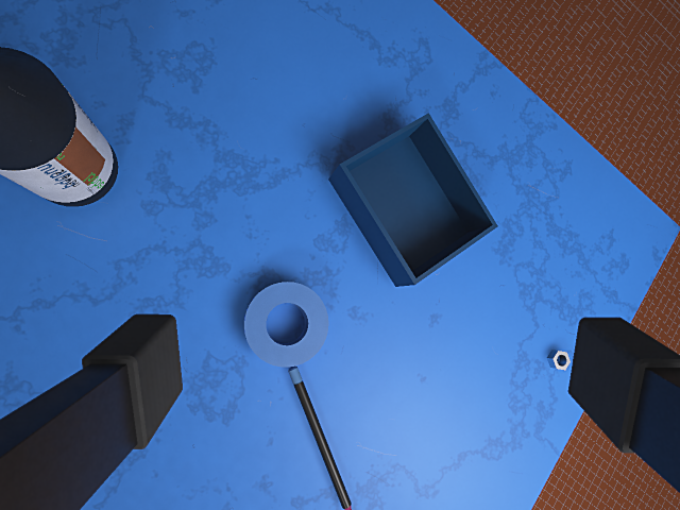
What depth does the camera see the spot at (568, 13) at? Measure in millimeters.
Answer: Approximately 1491 mm.
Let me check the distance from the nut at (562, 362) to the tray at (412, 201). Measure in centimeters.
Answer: Approximately 20.2 cm.
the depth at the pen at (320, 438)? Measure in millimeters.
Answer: Approximately 335 mm.
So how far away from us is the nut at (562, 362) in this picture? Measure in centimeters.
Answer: Approximately 39.7 cm.
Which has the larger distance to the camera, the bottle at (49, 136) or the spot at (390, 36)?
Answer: The spot at (390, 36).
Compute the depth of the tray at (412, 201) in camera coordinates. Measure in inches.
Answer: Approximately 15.0 in.
